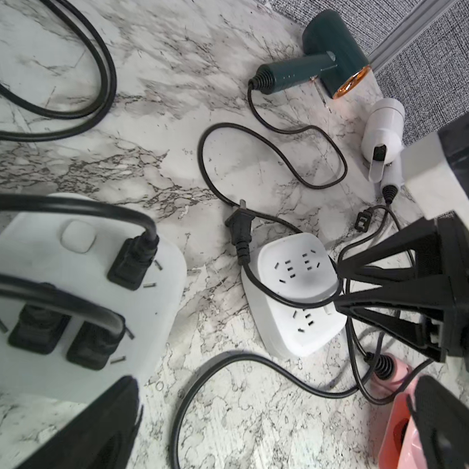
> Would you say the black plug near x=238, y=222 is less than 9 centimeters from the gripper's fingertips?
Nope
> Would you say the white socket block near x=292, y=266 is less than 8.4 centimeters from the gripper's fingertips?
Nope
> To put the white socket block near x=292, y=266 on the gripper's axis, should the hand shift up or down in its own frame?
Down
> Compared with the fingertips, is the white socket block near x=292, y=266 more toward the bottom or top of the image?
Top
